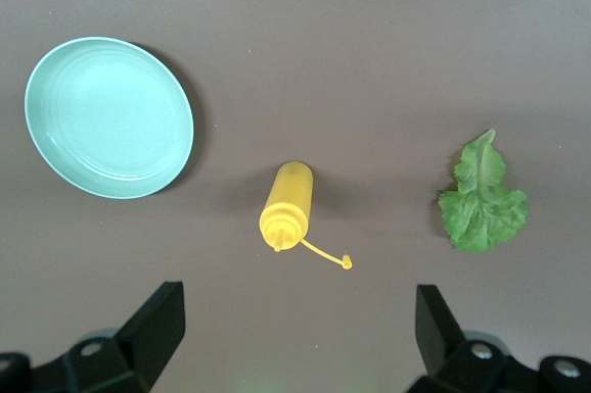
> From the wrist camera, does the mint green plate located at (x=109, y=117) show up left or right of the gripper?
left
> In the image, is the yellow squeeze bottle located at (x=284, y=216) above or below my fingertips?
above
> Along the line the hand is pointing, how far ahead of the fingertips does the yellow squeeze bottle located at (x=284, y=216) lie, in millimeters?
208 mm
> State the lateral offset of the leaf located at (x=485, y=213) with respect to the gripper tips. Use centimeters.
right 22.1 cm
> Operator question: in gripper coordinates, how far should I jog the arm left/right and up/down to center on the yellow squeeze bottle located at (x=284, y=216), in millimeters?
left 30 mm, down 28 mm
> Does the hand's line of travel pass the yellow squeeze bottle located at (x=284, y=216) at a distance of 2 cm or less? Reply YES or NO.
NO
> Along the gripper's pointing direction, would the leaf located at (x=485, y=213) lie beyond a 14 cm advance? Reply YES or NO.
YES
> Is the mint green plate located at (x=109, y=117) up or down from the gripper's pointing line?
up
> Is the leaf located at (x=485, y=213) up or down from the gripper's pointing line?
down
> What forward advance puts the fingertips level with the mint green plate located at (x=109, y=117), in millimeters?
335 mm
